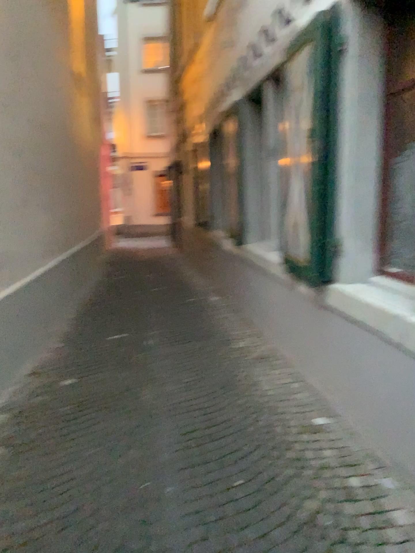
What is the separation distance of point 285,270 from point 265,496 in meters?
1.34

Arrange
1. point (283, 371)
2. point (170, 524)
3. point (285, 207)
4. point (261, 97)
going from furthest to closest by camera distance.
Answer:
point (261, 97)
point (283, 371)
point (285, 207)
point (170, 524)

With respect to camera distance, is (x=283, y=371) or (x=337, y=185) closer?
(x=337, y=185)

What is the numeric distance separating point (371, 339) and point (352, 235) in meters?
0.72

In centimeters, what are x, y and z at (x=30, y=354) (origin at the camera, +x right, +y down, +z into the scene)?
(-155, 74, 402)

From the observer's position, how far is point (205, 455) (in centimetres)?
243

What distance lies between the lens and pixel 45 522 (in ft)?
6.22

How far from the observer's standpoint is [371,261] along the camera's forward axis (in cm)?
264

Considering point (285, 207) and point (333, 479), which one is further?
point (285, 207)

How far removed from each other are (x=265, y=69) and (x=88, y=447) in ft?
9.14

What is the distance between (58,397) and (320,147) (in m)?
2.35

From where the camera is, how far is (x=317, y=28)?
2439 mm

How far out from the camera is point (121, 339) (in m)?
4.57

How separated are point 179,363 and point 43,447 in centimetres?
157

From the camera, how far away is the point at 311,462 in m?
2.29

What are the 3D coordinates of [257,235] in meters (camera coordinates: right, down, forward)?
(0.46, -0.31, 4.12)

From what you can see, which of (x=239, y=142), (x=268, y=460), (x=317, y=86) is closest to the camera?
(x=268, y=460)

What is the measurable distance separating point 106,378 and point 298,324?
156 cm

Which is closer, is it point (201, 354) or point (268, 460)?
point (268, 460)

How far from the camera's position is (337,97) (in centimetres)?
249

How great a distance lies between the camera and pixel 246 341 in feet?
14.0

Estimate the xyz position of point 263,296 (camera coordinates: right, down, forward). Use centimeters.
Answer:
(48, 21, 384)

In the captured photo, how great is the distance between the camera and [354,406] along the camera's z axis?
2328 millimetres
